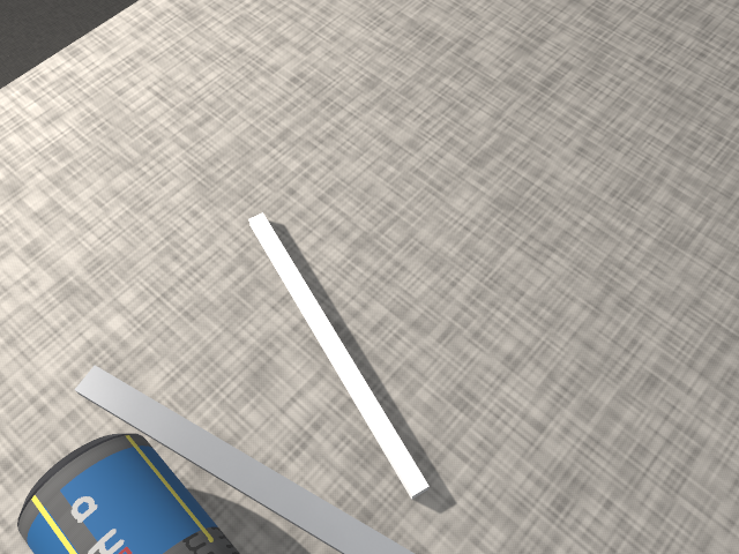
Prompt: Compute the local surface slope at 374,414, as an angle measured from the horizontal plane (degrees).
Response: 1°

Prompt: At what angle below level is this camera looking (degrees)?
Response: 60°

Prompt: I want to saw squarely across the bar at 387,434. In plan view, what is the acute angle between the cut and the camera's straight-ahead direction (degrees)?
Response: 60°

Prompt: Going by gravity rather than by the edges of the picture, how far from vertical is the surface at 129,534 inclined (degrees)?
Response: 80°

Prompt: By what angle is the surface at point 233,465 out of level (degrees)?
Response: 0°

